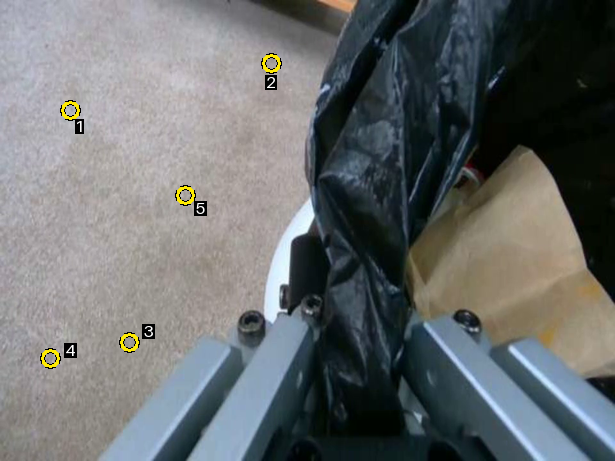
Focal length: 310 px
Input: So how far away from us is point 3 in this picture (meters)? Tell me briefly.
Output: Close to 0.452 m.
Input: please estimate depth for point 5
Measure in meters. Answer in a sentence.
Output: That's 0.594 m.
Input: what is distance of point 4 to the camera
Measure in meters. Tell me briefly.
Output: Roughly 0.419 m from the viewpoint.
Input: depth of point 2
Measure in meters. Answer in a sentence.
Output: Point 2 sits about 0.863 m away.
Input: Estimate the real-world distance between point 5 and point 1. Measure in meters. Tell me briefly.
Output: Close to 0.280 m.
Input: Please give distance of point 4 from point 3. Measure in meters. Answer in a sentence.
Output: It's about 0.095 m.
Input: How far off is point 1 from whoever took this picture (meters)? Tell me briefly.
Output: About 0.623 m from the camera.
